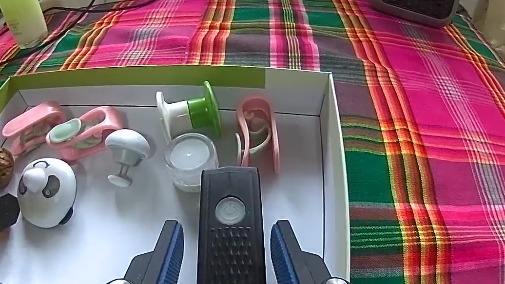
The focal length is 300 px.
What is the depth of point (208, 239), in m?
0.119
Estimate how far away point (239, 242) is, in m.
0.117
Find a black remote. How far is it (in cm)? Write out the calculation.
Pixel: (230, 238)
Opposite edges: (198, 239), (263, 236)
Span in the image = √((263 - 198)² + (239 - 236)²) = 65 px
True span ≈ 2.7 cm
Depth = focal length × true span / span in the image = 300 × 2.7 / 65 = 12.5 cm
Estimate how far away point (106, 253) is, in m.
0.141
